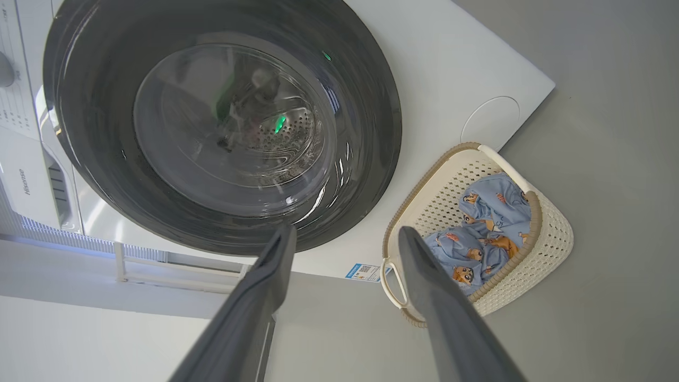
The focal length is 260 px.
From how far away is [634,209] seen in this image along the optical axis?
1.040 feet

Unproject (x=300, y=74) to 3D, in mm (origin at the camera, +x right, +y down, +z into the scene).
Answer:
(-57, -162, 373)

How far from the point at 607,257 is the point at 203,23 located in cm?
58.1

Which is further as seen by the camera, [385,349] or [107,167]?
[385,349]

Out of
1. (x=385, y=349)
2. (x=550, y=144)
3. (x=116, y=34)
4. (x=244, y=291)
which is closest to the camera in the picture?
(x=244, y=291)

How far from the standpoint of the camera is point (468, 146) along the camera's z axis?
0.422 meters

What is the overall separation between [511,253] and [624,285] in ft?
0.437

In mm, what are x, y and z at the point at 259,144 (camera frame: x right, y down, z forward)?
(-144, -80, 469)

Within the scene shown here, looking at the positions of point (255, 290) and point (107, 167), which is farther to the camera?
point (107, 167)

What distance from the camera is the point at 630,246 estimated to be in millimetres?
311

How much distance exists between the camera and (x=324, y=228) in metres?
0.508

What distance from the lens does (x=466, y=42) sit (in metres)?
0.367

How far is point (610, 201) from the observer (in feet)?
1.122

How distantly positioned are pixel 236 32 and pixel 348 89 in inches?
6.07

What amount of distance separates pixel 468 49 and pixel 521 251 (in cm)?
28.2

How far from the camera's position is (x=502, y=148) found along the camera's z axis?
0.517 metres

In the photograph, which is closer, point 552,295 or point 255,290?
point 255,290

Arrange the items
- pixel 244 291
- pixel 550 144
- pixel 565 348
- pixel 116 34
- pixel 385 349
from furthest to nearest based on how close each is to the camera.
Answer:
pixel 385 349 → pixel 550 144 → pixel 565 348 → pixel 116 34 → pixel 244 291

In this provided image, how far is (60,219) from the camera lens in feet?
1.499

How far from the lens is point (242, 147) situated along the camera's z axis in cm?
46.7

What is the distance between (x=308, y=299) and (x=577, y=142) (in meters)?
1.133

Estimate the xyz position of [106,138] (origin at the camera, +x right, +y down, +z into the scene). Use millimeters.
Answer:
(-334, -71, 365)

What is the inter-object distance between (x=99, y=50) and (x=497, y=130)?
583 mm
